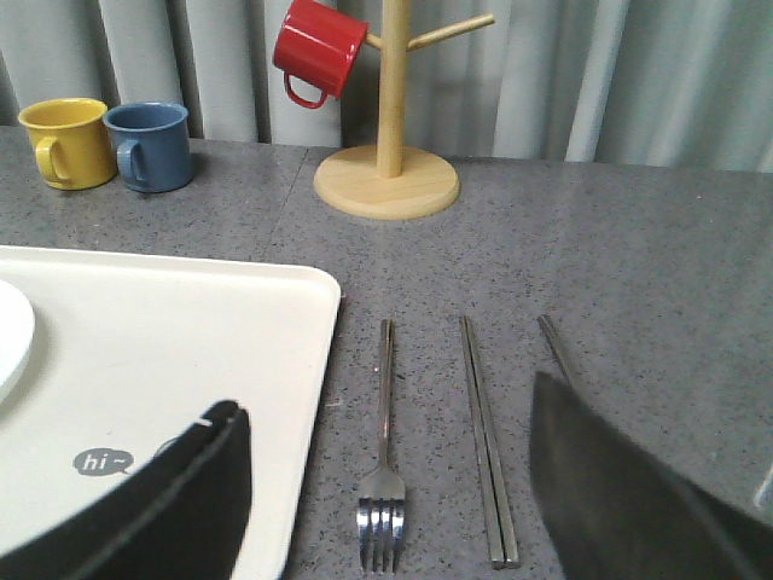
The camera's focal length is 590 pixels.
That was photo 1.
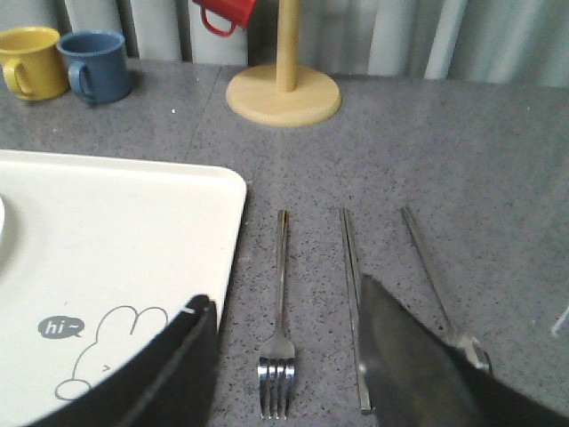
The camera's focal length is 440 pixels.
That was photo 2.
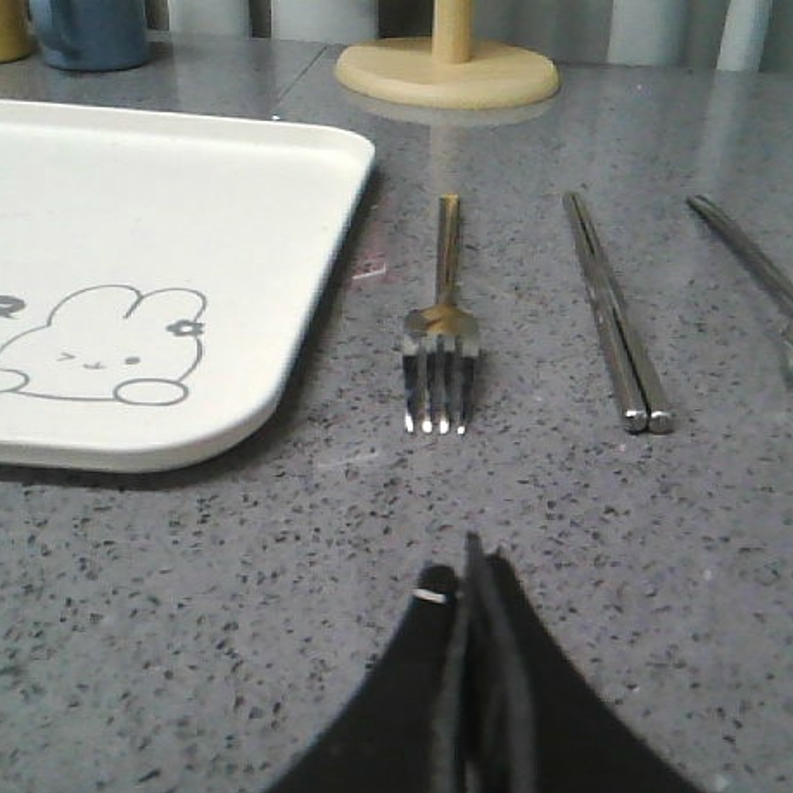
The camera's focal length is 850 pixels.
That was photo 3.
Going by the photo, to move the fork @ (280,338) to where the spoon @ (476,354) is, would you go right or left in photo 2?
right

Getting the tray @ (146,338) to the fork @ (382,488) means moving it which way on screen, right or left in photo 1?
right

